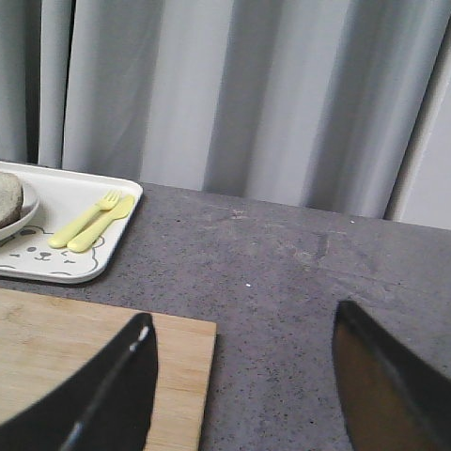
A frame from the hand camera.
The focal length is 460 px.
Operator: Would the fingertips end up short of the white tray at (23, 256) if the gripper moved forward exactly 10 in? Answer yes or no.
Robot: Yes
Operator: Looking at this wrist camera image, in which direction, left or right, would the white tray at (23, 256) have to be shifted to sit in line with the gripper?
Robot: right
